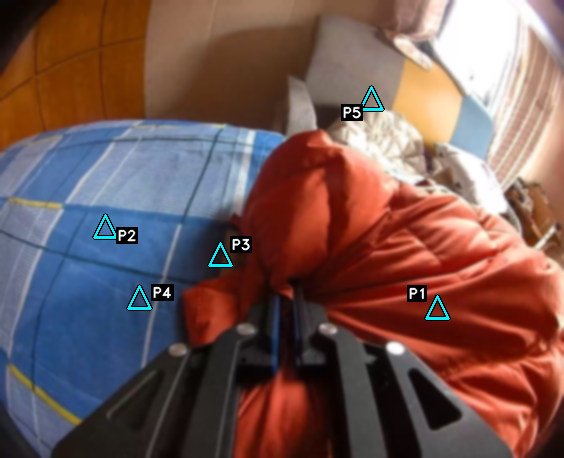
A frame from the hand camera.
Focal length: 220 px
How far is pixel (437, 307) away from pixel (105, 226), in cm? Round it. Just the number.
21
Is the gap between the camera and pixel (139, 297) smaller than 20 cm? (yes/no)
Yes.
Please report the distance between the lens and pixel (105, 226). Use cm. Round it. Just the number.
12
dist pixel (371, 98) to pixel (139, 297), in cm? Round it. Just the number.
90
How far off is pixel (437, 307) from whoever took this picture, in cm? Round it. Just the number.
8
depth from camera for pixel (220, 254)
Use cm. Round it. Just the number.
14
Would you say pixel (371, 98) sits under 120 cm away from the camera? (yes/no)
Yes.
